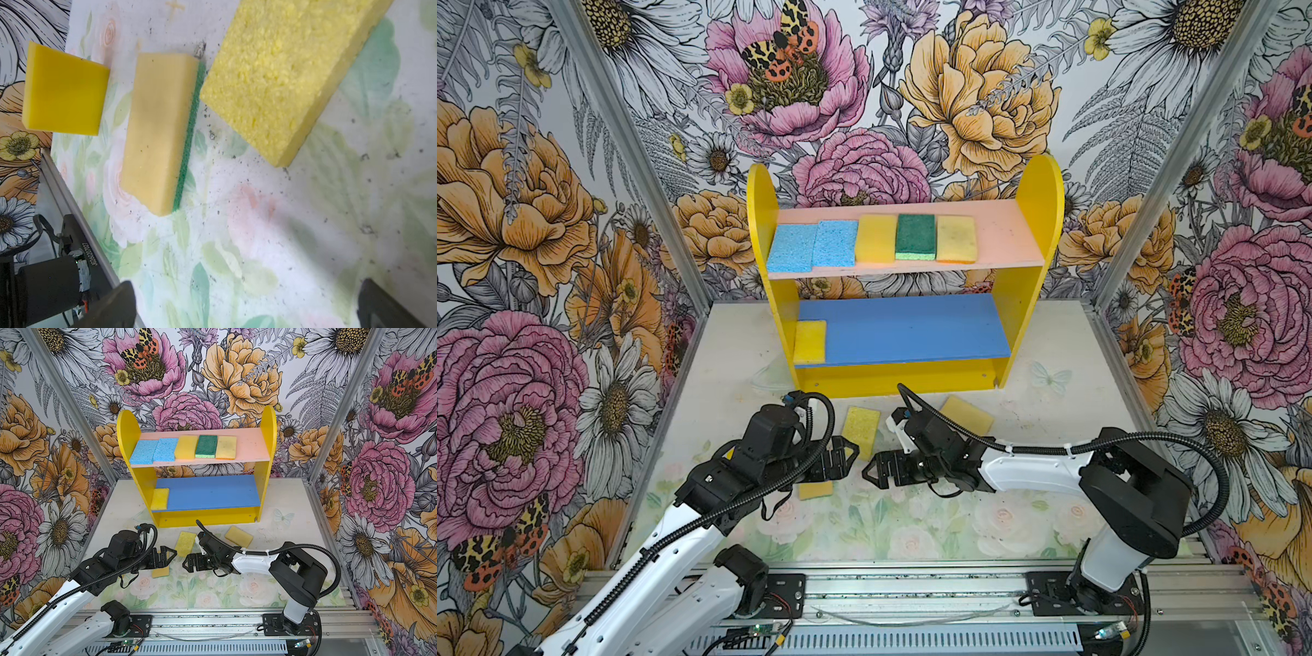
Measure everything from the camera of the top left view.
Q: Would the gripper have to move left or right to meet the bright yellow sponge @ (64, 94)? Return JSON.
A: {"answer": "left"}
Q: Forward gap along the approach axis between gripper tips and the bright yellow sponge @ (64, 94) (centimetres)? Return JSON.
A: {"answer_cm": 20.3}
